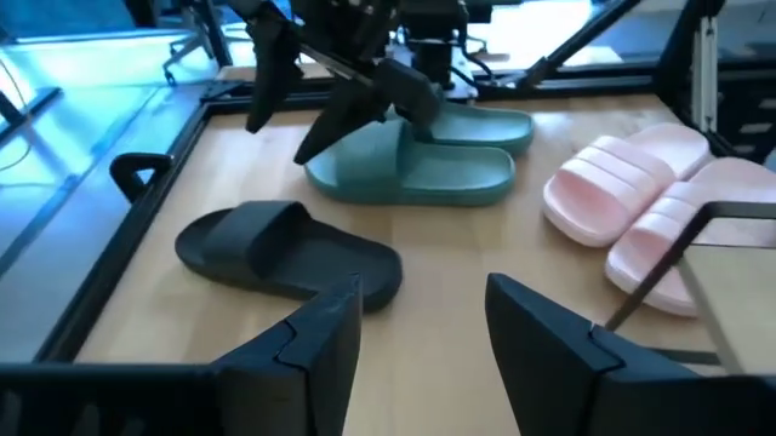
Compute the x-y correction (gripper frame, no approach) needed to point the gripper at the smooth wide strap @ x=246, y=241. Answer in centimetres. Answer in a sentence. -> The sideways and vertical offset from the gripper's axis to the smooth wide strap @ x=246, y=241 is 14.7 cm left and 8.7 cm down.
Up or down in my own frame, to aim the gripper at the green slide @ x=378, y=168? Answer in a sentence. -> To aim directly at the green slide @ x=378, y=168, the end effector must shift, in its own frame, down.
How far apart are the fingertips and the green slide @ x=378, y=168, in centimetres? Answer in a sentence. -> The green slide @ x=378, y=168 lies roughly 34.7 cm from the fingertips.
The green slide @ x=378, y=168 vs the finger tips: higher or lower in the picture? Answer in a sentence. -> In the picture, the green slide @ x=378, y=168 appears higher than the finger tips.
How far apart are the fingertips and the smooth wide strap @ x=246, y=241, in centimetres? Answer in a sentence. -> The smooth wide strap @ x=246, y=241 lies roughly 29.5 cm from the fingertips.
